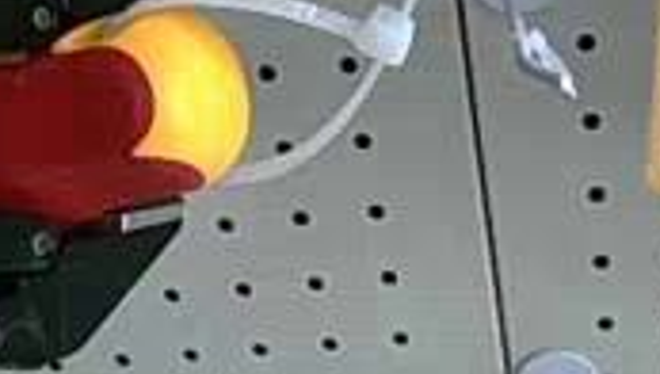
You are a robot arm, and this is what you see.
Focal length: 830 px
Query: How far back from the red-and-yellow screwdriver at (51,131) is the point at (528,127) along the optical axis?
A) 29.9 cm
B) 16.2 cm
C) 55.4 cm
Result: B
Query: What's the camera's distance to the point at (314,280)?
A) 19.8 cm
B) 33.6 cm
Result: B
Query: In terms of distance from the camera, does the point at (478,196) exceed the point at (196,337)?
A) No
B) Yes
Result: A
Query: the camera and the point at (345,223) more than 10 cm apart?
A) No
B) Yes
Result: B
Query: Find the distance between the point at (345,223) and the red-and-yellow screwdriver at (51,131).
A) 7.3 cm
B) 20.1 cm
C) 12.1 cm
D) 4.4 cm
Result: B
Query: In this picture, how far from the camera is the point at (482,207)?
A) 17.2 cm
B) 55.0 cm
C) 30.7 cm
Result: C
Query: Say the depth of the point at (440,154).
A) 30.0 cm
B) 60.3 cm
Result: A
